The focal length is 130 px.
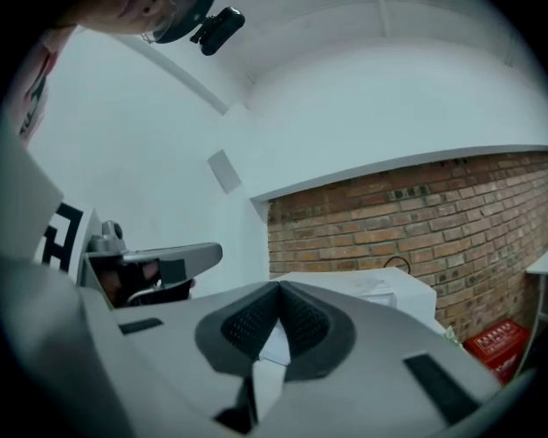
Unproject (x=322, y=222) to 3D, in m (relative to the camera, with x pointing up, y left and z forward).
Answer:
(-0.016, -0.245, 0.643)

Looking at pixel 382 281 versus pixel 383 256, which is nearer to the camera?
pixel 382 281

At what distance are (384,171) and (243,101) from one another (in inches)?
51.33

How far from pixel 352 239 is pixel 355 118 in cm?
59.6

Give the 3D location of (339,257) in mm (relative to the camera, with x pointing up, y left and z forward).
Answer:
(-183, -306, 563)

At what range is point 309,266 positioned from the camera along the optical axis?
0.63 metres

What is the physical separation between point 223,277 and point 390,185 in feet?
3.16

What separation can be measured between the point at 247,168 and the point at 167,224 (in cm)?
52.9

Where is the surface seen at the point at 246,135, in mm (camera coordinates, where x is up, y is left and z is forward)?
(576, 193, 810)

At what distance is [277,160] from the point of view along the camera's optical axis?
68.3 centimetres

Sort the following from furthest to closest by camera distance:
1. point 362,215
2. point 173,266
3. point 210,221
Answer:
point 210,221
point 362,215
point 173,266

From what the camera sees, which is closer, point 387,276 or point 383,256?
point 387,276

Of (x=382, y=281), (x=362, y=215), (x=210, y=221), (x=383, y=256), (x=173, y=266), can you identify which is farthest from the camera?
(x=210, y=221)

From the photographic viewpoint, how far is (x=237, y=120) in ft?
2.50

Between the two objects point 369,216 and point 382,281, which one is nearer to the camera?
point 382,281

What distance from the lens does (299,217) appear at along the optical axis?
0.71 metres

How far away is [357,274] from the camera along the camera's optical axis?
0.38m

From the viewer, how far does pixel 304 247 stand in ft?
2.18

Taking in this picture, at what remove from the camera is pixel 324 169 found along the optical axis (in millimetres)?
534

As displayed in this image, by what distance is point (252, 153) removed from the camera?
800 mm

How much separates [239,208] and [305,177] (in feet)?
1.22

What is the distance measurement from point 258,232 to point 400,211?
727mm

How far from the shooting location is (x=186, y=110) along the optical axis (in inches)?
22.88
